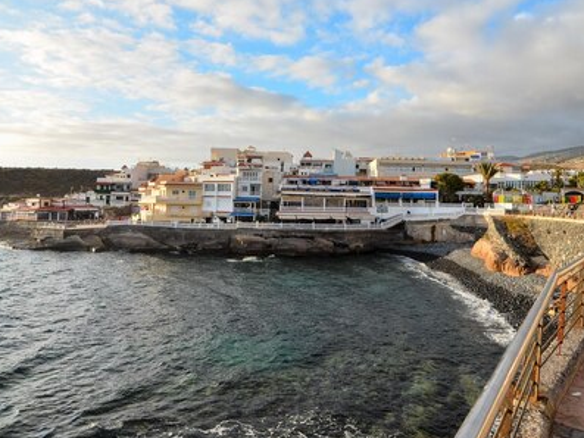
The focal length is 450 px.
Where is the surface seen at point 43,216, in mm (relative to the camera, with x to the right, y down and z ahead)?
(-39228, -512, 73635)

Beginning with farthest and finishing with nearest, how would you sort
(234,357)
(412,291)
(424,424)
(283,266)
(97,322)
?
(283,266) > (412,291) > (97,322) > (234,357) > (424,424)

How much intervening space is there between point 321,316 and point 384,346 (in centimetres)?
574

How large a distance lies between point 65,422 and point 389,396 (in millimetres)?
9473

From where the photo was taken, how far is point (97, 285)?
34092 mm

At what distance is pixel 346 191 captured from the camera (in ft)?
200

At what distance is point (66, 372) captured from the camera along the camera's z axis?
57.4ft

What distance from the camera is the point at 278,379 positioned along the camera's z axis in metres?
15.6

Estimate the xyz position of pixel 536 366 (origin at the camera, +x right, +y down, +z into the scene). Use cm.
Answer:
(251, 151, 454)

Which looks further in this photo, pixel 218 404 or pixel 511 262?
pixel 511 262

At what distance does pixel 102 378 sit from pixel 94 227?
44173 mm

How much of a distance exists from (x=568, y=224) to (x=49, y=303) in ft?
120

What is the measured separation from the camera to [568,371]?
5409 millimetres

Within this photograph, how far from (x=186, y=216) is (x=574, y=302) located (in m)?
56.9

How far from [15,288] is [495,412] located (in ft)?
123

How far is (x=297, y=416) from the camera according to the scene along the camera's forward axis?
42.9ft

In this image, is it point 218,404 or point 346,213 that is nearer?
point 218,404

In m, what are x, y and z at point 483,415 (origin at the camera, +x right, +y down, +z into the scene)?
(0.89, 0.91, 2.08)

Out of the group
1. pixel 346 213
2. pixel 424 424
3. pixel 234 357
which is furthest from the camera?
pixel 346 213

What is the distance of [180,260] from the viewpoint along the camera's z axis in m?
45.8

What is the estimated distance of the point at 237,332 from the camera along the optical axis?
21263 millimetres

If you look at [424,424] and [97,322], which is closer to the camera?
[424,424]

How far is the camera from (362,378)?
15.3 m
